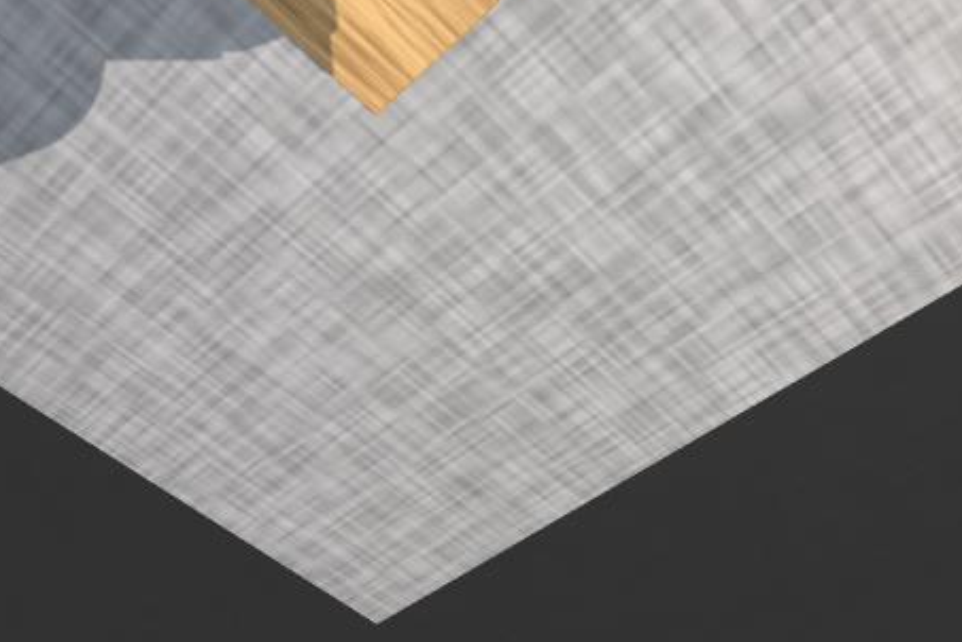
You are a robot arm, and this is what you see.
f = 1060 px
Q: Which is in closer range of the fingertips, the spot at (597, 58) or the spot at (54, 268)?
A: the spot at (597, 58)
